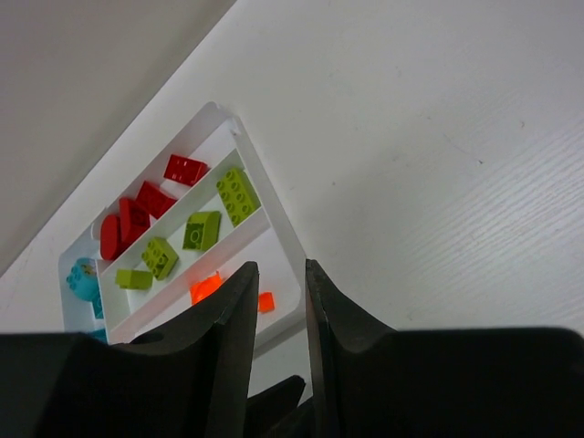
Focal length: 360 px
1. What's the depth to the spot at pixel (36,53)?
45.6 cm
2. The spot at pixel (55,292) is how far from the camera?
60.4 cm
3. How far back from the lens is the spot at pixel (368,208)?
31.3 cm
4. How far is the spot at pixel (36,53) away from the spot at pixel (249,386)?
48.4 cm
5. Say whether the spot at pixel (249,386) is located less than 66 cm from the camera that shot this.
Yes
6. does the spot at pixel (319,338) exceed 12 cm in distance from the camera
No
